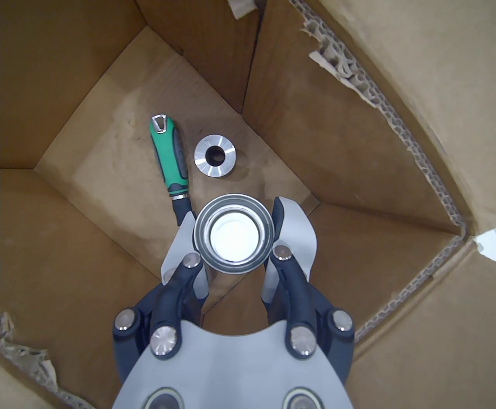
To fit around the upright metal can, the fingers should spread 0.039 metres.
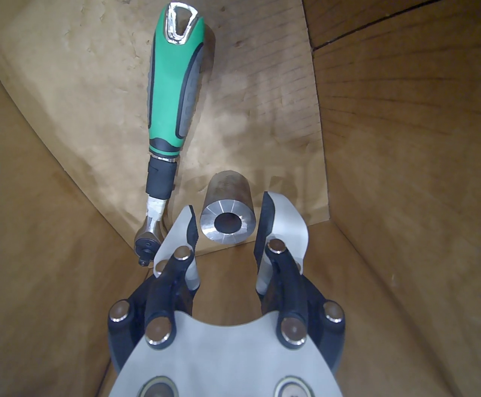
To fit around the short hollow metal cylinder, the fingers should spread 0.033 metres.
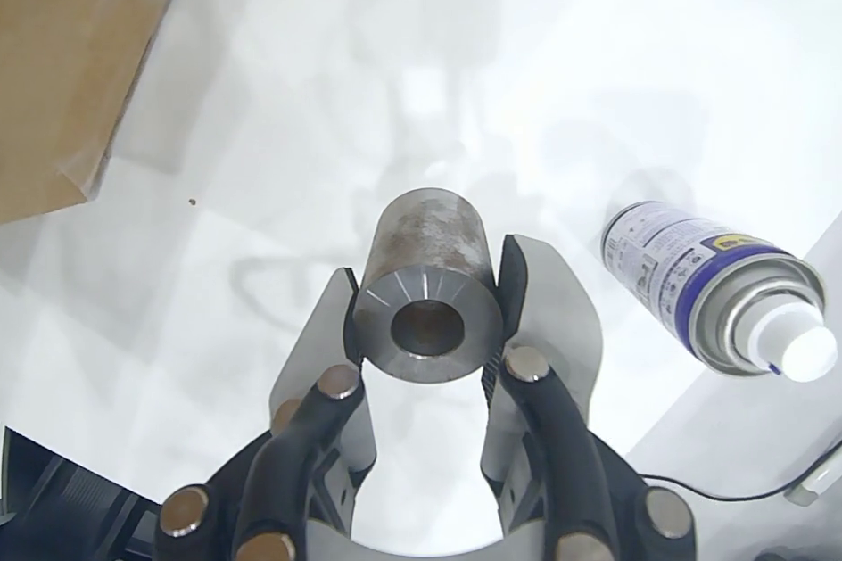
To fit around the spray can, the fingers should spread 0.047 metres.
